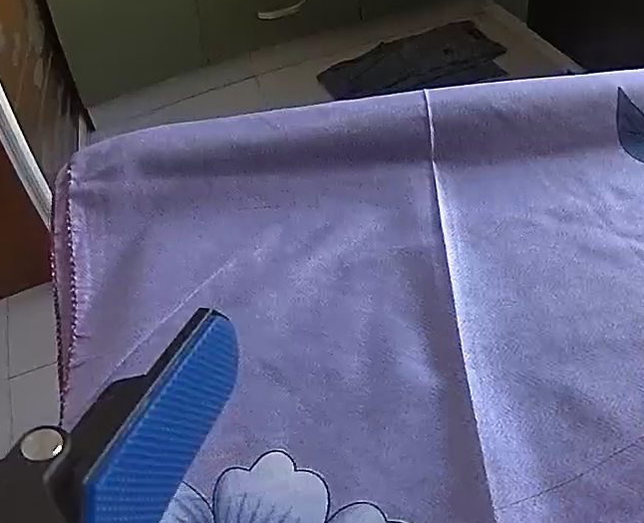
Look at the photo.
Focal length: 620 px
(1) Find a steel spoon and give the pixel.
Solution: Not in this picture
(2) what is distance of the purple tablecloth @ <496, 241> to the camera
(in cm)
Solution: Approximately 29.2 cm
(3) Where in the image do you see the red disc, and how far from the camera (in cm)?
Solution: Not in the image
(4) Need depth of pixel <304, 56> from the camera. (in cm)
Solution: Approximately 173.2 cm
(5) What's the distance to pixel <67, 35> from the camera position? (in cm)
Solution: Approximately 148.1 cm
